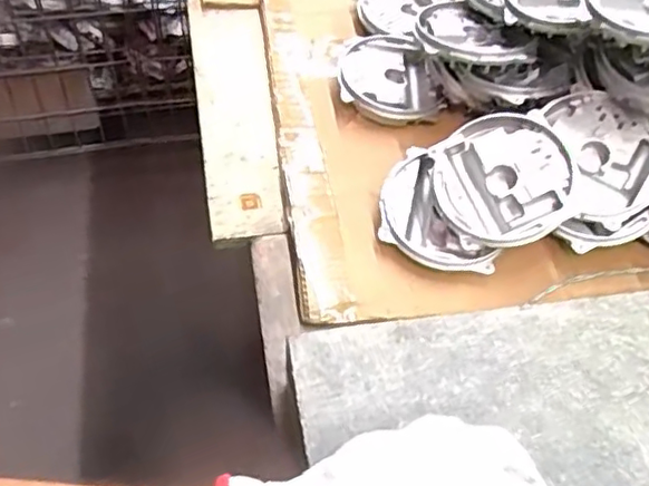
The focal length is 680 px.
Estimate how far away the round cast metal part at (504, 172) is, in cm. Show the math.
Edge pixels: (433, 180), (575, 180)
Real span ~ 11.3 cm
Span in the image = 575 - 433 = 142 px
Depth = focal length * real span / span in the image = 680 * 11.3 / 142 = 54.1 cm
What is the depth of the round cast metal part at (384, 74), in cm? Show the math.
Edge pixels: (339, 94), (442, 94)
Real span ~ 10.0 cm
Span in the image = 442 - 339 = 103 px
Depth = focal length * real span / span in the image = 680 * 10.0 / 103 = 66.0 cm
